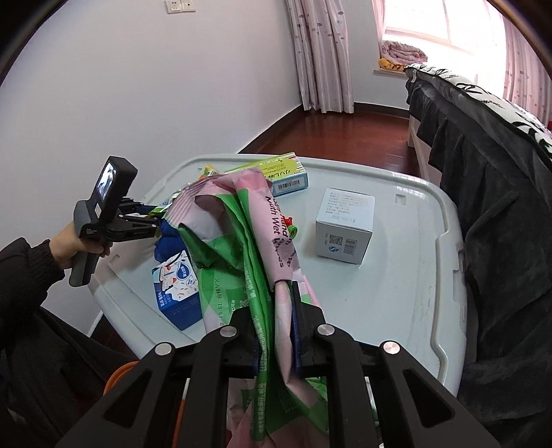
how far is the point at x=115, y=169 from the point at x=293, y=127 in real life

About 159.5 cm apart.

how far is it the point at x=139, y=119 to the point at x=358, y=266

I'd say 80.8 cm.

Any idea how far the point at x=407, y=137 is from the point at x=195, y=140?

They're about 140.8 cm apart.

